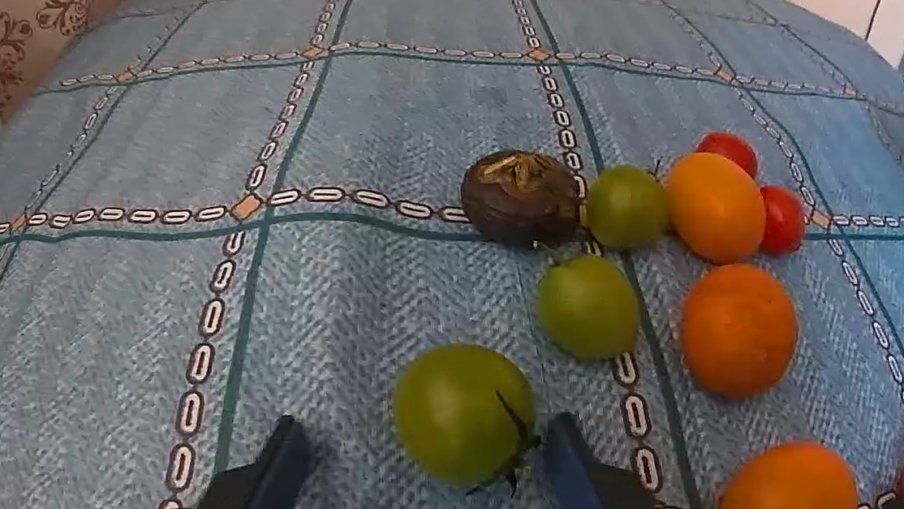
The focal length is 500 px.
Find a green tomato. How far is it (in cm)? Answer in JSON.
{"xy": [463, 413], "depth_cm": 10.0}
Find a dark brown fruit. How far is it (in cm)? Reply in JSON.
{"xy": [520, 198], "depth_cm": 15.5}
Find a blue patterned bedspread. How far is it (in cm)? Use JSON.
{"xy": [105, 328], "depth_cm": 14.3}
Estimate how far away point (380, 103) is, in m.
0.216
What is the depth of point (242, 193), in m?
0.179
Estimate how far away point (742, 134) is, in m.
0.214
